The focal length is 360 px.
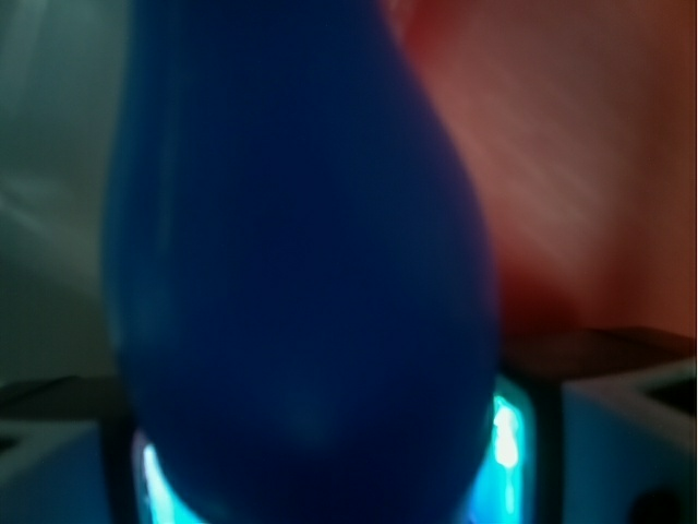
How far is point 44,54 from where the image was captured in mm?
78

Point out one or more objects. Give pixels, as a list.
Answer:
- bottle (295, 251)

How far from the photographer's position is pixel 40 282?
94 millimetres

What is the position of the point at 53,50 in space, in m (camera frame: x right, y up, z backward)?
(-0.066, 0.052, -0.077)

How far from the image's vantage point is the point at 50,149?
84 mm

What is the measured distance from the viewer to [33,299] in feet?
0.31

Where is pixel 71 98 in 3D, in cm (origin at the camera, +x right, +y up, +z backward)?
(-6.3, 4.0, -8.1)

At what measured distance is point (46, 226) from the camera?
0.294ft

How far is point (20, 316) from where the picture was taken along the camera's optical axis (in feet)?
0.32

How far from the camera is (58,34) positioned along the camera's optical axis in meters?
0.08

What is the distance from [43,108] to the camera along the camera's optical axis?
0.08 metres
